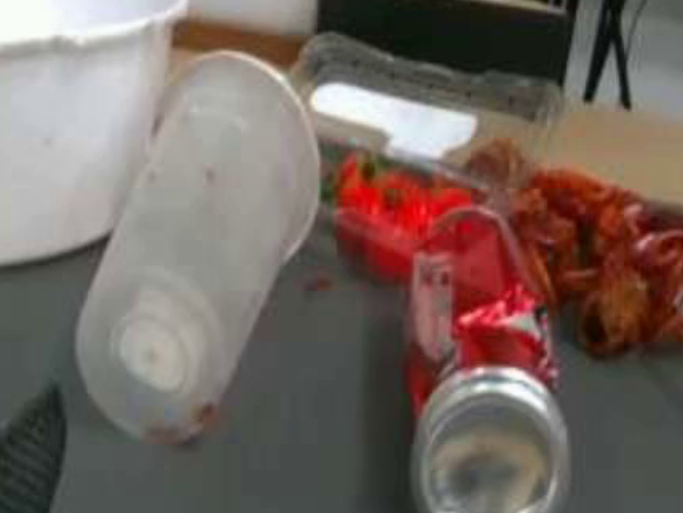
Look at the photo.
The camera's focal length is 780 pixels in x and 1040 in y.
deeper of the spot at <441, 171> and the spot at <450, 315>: The spot at <441, 171>
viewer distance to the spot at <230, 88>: 36 centimetres
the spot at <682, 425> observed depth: 35 centimetres
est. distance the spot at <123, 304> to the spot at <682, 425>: 25 centimetres
